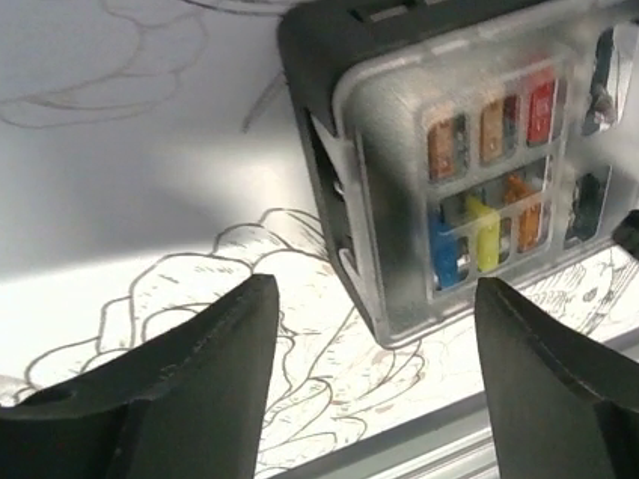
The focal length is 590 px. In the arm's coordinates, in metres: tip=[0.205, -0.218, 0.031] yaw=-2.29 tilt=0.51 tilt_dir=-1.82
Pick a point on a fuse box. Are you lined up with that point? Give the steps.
Fuse box: at (480, 97)
Going straight down, the gripper lands at: (357, 286)
Offset right in the image ≈ 0.027 m
Offset up in the image ≈ 0.050 m
Image right, in the arm's axes = (cos(yaw), sin(yaw)) = (cos(-2.29), sin(-2.29)) = (-0.659, -0.752)
Image up, in the arm's axes = (-sin(yaw), cos(yaw)) = (0.752, -0.659)
Move = offset right × image right + offset up × image up = 0.027 × (-0.659, -0.752) + 0.050 × (0.752, -0.659) = (0.020, -0.053) m
Target = tip + move = (0.205, -0.218) + (0.020, -0.053) = (0.225, -0.271) m
Distance to move = √(0.020² + (-0.053)²) = 0.057 m
Lined up (within 0.02 m)? 0.057 ≥ 0.02, so no
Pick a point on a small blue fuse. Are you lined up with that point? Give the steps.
Small blue fuse: at (439, 232)
Going straight down, the gripper lands at: (357, 286)
Offset right in the image ≈ 0.019 m
Offset up in the image ≈ 0.016 m
Image right, in the arm's axes = (cos(yaw), sin(yaw)) = (cos(-2.29), sin(-2.29)) = (-0.659, -0.752)
Image up, in the arm's axes = (-sin(yaw), cos(yaw)) = (0.752, -0.659)
Move = offset right × image right + offset up × image up = 0.019 × (-0.659, -0.752) + 0.016 × (0.752, -0.659) = (0.000, -0.025) m
Target = tip + move = (0.205, -0.218) + (0.000, -0.025) = (0.205, -0.243) m
Distance to move = √(0.000² + (-0.025)²) = 0.025 m
Lined up (within 0.02 m)? 0.025 ≥ 0.02, so no
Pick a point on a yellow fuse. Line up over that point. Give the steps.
Yellow fuse: at (487, 240)
Going straight down, the gripper lands at: (357, 286)
Offset right in the image ≈ 0.033 m
Offset up in the image ≈ 0.009 m
Image right, in the arm's axes = (cos(yaw), sin(yaw)) = (cos(-2.29), sin(-2.29)) = (-0.659, -0.752)
Image up, in the arm's axes = (-sin(yaw), cos(yaw)) = (0.752, -0.659)
Move = offset right × image right + offset up × image up = 0.033 × (-0.659, -0.752) + 0.009 × (0.752, -0.659) = (-0.015, -0.031) m
Target = tip + move = (0.205, -0.218) + (-0.015, -0.031) = (0.190, -0.249) m
Distance to move = √((-0.015)² + (-0.031)²) = 0.034 m
Lined up before the move (within 0.02 m)? 0.034 ≥ 0.02, so no
